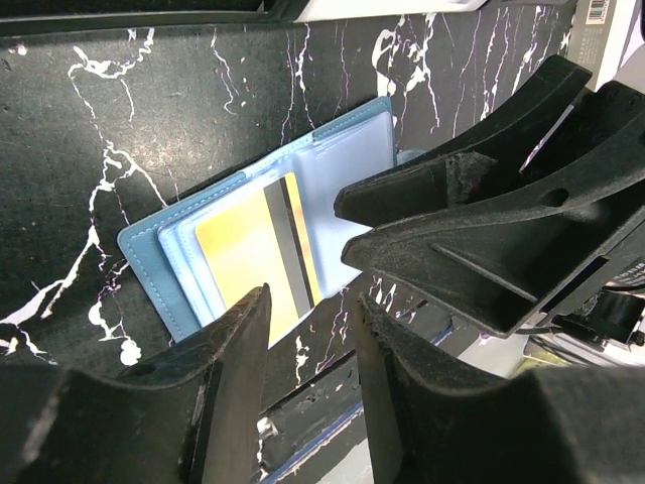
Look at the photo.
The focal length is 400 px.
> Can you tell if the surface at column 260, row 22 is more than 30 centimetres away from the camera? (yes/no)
no
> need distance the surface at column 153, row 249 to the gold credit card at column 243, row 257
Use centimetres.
3.9 centimetres
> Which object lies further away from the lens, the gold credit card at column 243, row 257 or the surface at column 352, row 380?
the surface at column 352, row 380
